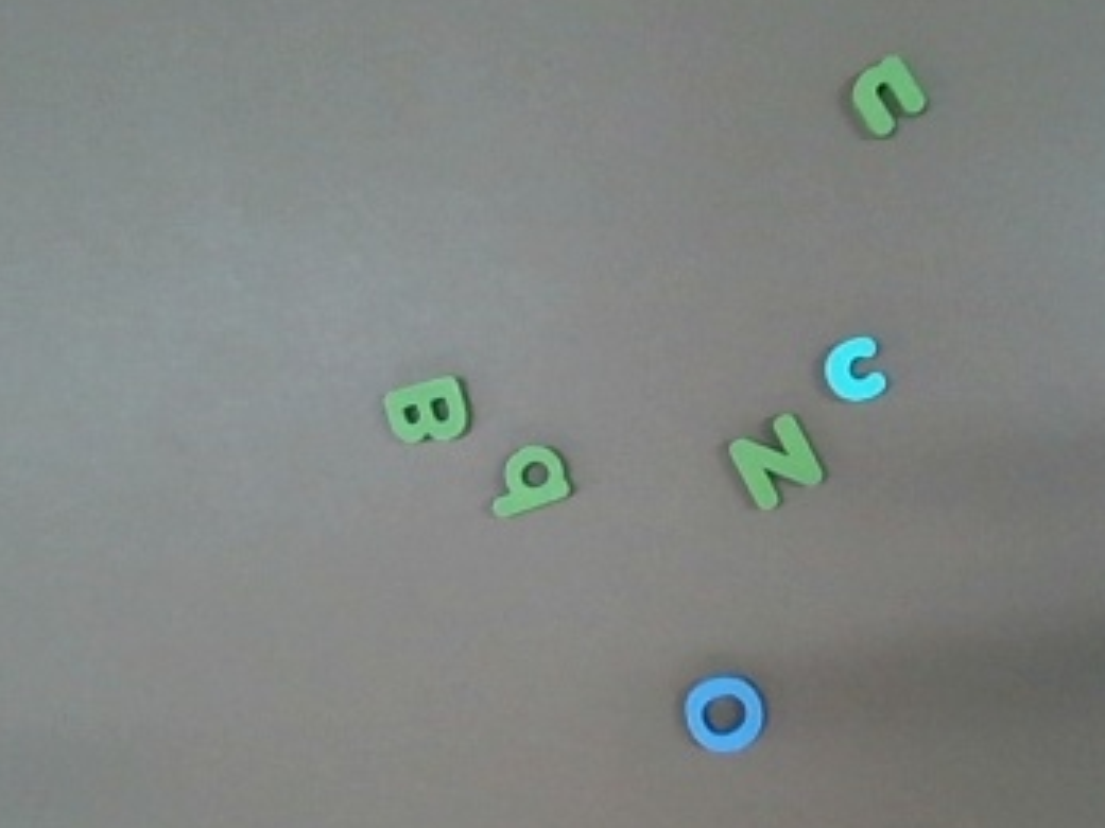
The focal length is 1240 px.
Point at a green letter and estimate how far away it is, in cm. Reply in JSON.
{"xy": [428, 409], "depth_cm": 50.7}
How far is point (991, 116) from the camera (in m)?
0.487
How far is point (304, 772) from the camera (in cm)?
53.9
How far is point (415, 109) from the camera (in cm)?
49.2
